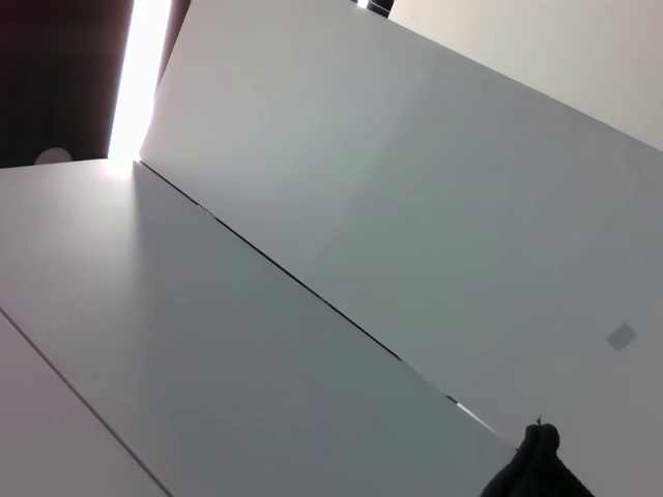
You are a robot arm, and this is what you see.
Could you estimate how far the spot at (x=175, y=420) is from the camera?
55.9 centimetres.
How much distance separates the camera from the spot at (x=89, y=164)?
92.9 centimetres.
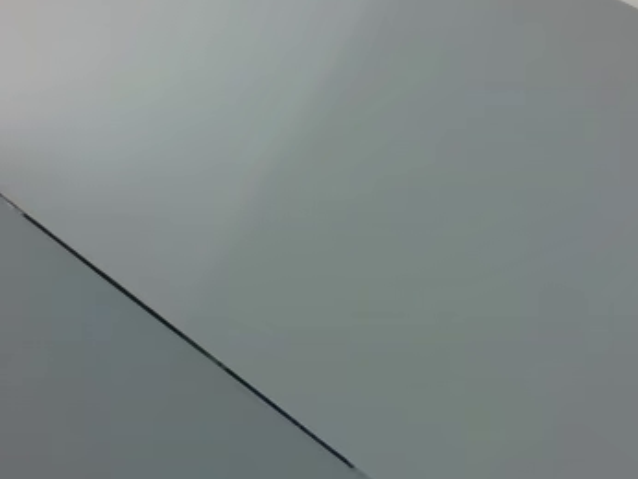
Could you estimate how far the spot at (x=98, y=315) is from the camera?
82.1 centimetres.
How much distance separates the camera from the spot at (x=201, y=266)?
83.4 centimetres.
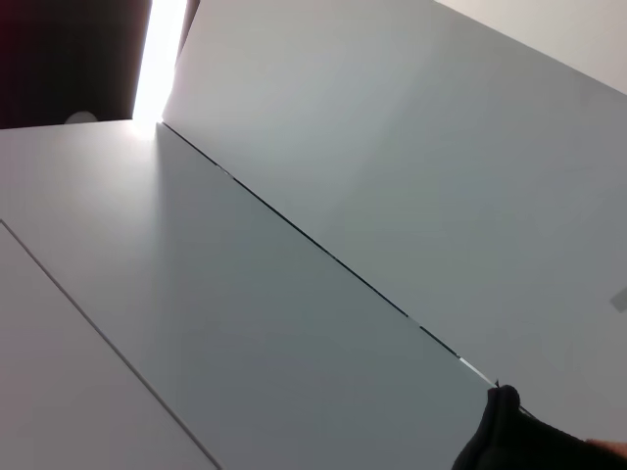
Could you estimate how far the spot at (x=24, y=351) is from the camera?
50.3 centimetres.
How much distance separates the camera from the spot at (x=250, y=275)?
71.9 centimetres.
